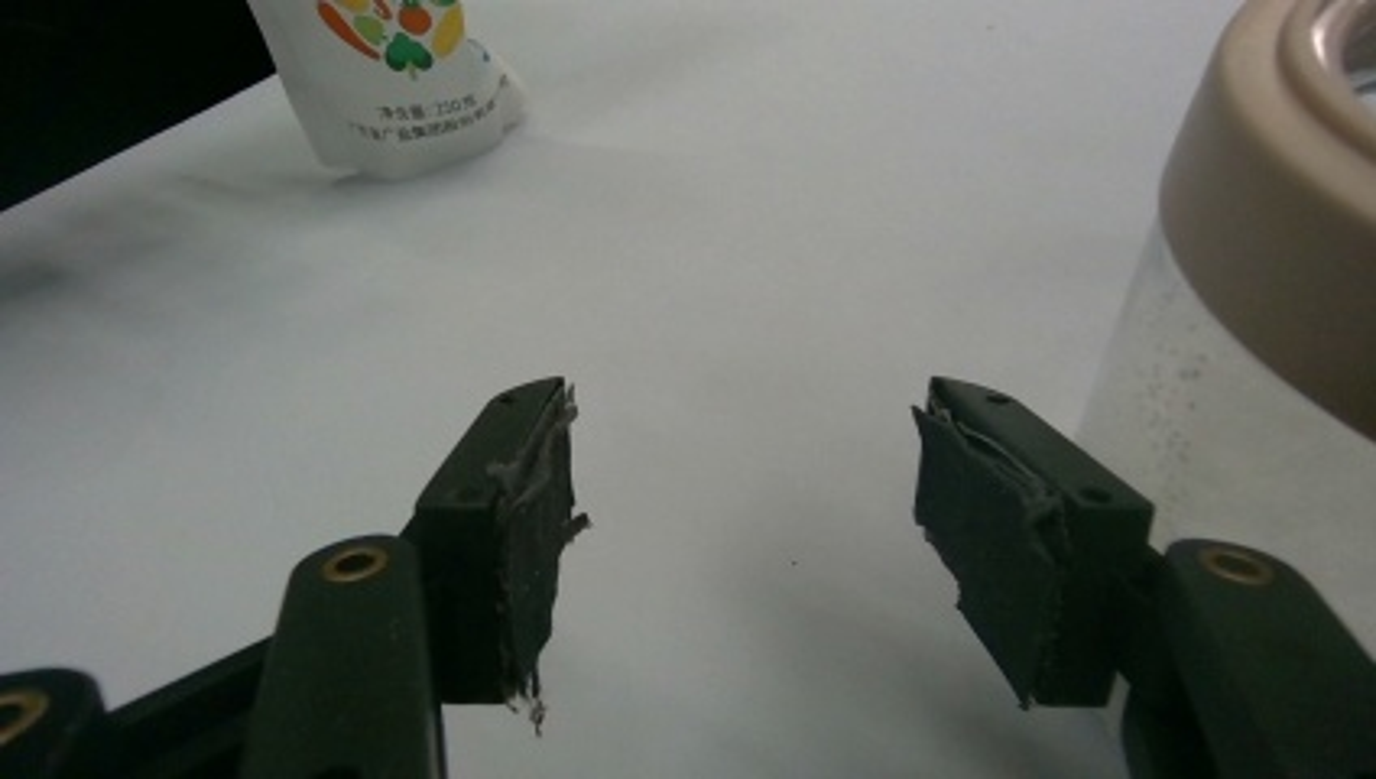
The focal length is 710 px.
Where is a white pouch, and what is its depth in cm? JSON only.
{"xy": [407, 102], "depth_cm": 25.4}
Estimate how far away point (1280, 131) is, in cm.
6.0
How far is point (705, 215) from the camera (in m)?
0.23
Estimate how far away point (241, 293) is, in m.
0.24
